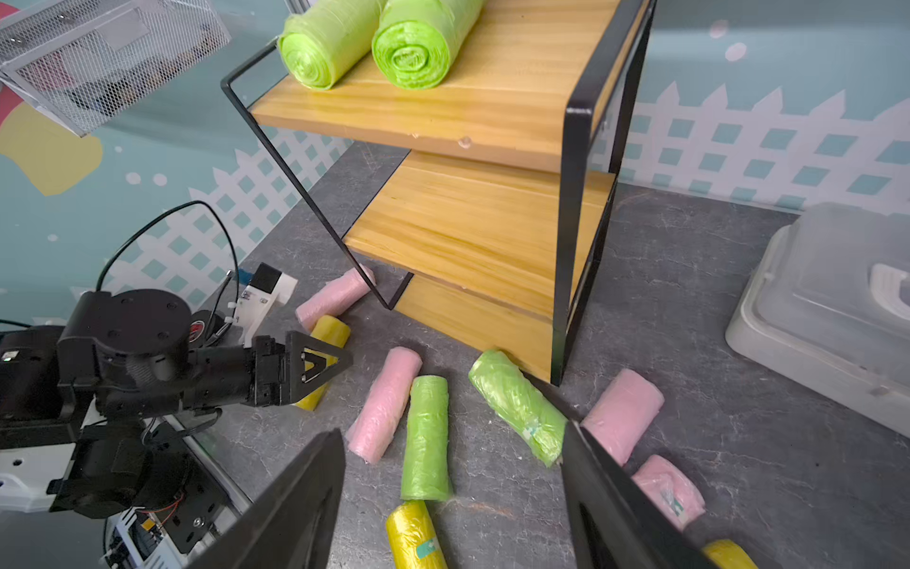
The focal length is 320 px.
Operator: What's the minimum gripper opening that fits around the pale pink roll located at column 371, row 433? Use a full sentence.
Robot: The pale pink roll located at column 371, row 433 is approximately 0.051 meters in width.
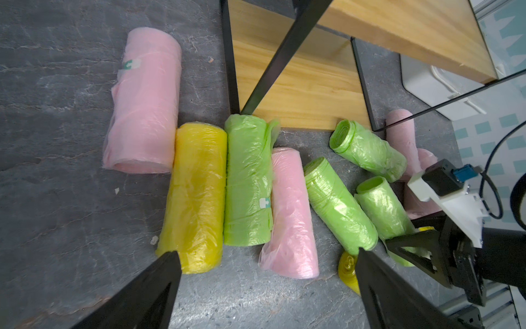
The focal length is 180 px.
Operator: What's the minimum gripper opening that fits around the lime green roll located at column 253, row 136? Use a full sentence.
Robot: The lime green roll located at column 253, row 136 is approximately 0.050 meters in width.
